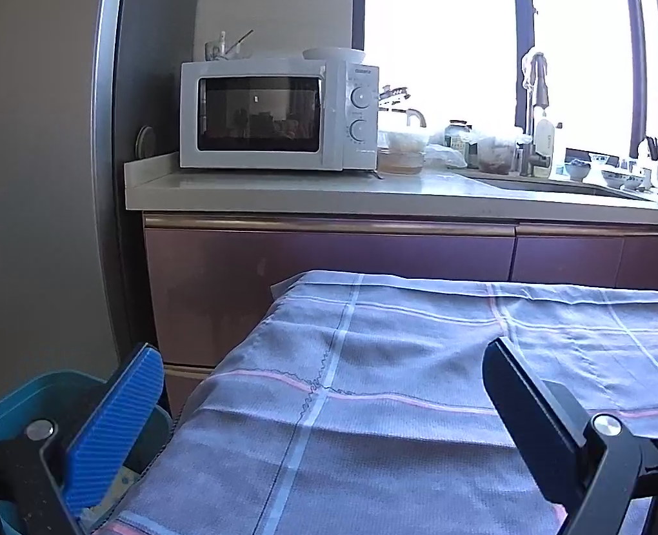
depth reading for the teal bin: 11.4 inches.
